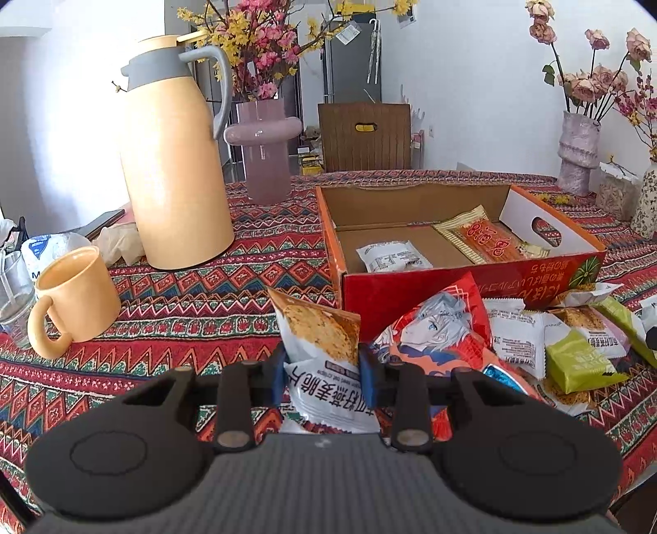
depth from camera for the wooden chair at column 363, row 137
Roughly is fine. 122 cm
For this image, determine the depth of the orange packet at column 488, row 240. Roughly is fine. 38 cm
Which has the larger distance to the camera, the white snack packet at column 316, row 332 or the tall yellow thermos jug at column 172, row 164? the tall yellow thermos jug
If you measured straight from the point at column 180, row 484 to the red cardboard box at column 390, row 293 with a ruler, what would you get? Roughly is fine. 21 cm
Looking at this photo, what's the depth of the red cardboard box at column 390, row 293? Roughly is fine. 24 cm
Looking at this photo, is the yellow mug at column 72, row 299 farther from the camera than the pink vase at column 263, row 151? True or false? false
